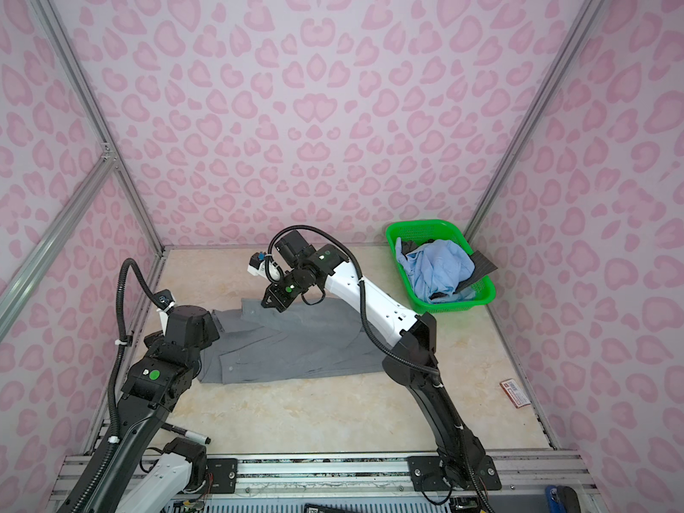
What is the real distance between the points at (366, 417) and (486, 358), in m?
0.41
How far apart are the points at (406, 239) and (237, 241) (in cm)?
63.2
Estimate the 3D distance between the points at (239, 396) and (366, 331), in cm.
49.3
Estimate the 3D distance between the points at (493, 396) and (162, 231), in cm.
120.0
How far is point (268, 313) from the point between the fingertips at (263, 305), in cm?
3.5
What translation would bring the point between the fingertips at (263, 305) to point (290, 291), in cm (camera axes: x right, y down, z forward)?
7.3, -4.0, -9.4
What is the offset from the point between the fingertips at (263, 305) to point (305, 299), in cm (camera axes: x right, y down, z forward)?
10.8, -2.0, -7.5
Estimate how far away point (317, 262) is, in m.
0.64
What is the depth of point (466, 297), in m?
1.03
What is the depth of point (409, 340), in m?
0.55
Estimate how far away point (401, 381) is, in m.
0.61
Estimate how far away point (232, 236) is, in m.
1.23
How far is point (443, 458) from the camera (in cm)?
67.9
